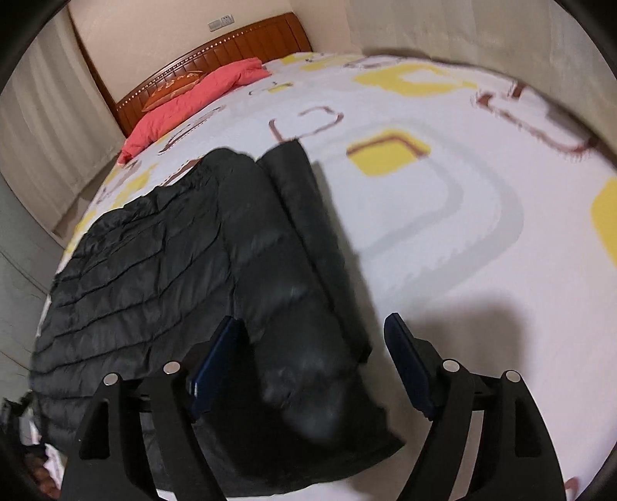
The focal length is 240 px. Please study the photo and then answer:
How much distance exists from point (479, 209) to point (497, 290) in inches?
3.08

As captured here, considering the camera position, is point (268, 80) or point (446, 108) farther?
point (268, 80)

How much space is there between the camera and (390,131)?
0.889 ft

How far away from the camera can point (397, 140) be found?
0.839 feet

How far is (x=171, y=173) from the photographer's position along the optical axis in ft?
1.433

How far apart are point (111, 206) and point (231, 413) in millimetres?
769

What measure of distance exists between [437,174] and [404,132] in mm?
97

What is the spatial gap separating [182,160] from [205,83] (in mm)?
790

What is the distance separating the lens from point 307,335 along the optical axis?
10.5 centimetres

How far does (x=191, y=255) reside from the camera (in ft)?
0.593

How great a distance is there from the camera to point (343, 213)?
211mm

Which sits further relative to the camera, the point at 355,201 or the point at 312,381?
the point at 355,201

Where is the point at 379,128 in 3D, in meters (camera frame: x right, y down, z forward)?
(0.093, -0.180, 0.283)

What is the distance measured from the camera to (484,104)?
263mm

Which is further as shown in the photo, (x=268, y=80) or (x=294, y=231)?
(x=268, y=80)

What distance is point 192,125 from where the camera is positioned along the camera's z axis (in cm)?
69.2

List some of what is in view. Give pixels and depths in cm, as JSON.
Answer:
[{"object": "jacket", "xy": [161, 270], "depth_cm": 18.3}]

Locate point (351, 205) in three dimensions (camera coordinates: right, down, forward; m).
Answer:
(0.036, -0.049, 0.214)
